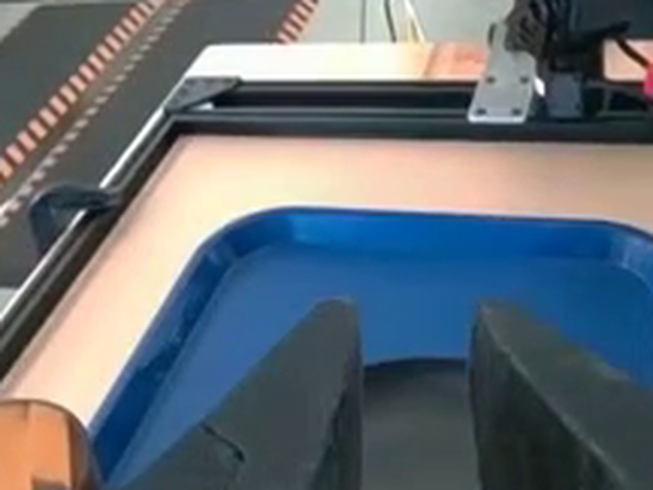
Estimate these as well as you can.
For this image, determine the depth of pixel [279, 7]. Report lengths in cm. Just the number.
282.0
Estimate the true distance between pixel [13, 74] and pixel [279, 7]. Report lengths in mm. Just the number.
782
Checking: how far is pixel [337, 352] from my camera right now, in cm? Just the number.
9.0
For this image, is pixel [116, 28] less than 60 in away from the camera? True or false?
False
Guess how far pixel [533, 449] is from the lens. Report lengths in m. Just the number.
0.081
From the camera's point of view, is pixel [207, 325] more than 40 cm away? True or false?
True
